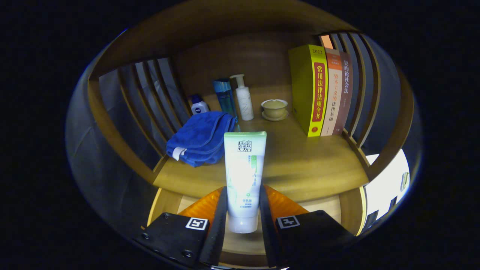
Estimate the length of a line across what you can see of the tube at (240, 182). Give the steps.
Real size ≈ 3.3 cm
Opposite edges: (226, 183), (261, 182)
Size in pixels = √((261 - 226)² + (183 - 182)²) = 35 px
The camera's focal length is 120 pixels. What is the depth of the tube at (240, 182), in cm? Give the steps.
Distance = focal length · real size / size in pixels = 120 · 3.3 / 35 = 11.3 cm
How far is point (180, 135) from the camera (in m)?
0.299
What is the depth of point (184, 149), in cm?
27.7
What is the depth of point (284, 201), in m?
0.093
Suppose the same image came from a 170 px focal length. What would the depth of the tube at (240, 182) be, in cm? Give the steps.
Distance = focal length · real size / size in pixels = 170 · 3.3 / 35 = 16.0 cm
